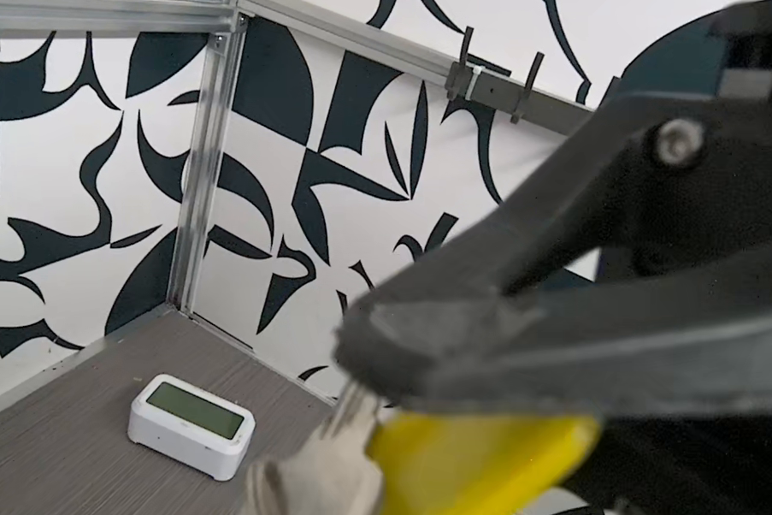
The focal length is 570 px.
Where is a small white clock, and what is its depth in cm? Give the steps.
Pixel: (191, 425)
Edges: (135, 399), (246, 451)
Span in the image = √((246 - 135)² + (451 - 399)²) = 123 px
Actual span ≈ 14.0 cm
Depth = focal length · actual span / span in the image = 570 · 14.0 / 123 = 64.9 cm
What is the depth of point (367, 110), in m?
0.74
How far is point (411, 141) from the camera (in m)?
0.73
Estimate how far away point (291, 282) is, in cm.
87.3
